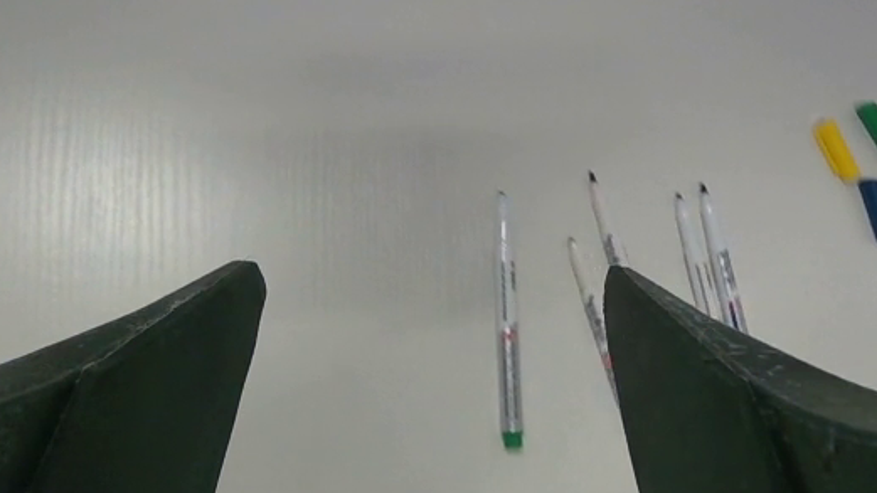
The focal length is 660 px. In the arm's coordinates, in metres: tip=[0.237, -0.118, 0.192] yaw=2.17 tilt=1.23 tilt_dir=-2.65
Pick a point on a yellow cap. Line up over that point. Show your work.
Yellow cap: pixel (827, 135)
Where the gripper would land: (357, 360)
Gap right in the image ~ 0.296 m
Gap up in the image ~ 0.151 m
Image right, in the arm's axes = (cos(yaw), sin(yaw)) = (cos(2.17), sin(2.17)) = (-0.564, 0.826)
Image up, in the arm's axes = (-sin(yaw), cos(yaw)) = (-0.826, -0.564)
Move = gap right * image right + gap up * image up = 0.296 * (-0.564, 0.826) + 0.151 * (-0.826, -0.564) = (-0.292, 0.159) m
Target = tip + move = (0.237, -0.118) + (-0.292, 0.159) = (-0.055, 0.041) m
Length of the move = sqrt((-0.292)**2 + 0.159**2) = 0.332 m
Lined up to begin with (within 0.02 m)? 0.332 >= 0.02, so no
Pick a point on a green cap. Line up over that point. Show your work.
Green cap: pixel (876, 125)
Where the gripper would land: (357, 360)
Gap right in the image ~ 0.338 m
Gap up in the image ~ 0.164 m
Image right, in the arm's axes = (cos(yaw), sin(yaw)) = (cos(2.17), sin(2.17)) = (-0.564, 0.826)
Image up, in the arm's axes = (-sin(yaw), cos(yaw)) = (-0.826, -0.564)
Move = gap right * image right + gap up * image up = 0.338 * (-0.564, 0.826) + 0.164 * (-0.826, -0.564) = (-0.326, 0.187) m
Target = tip + move = (0.237, -0.118) + (-0.326, 0.187) = (-0.089, 0.069) m
Length of the move = sqrt((-0.326)**2 + 0.187**2) = 0.376 m
Lined up to begin with (within 0.02 m)? 0.376 >= 0.02, so no
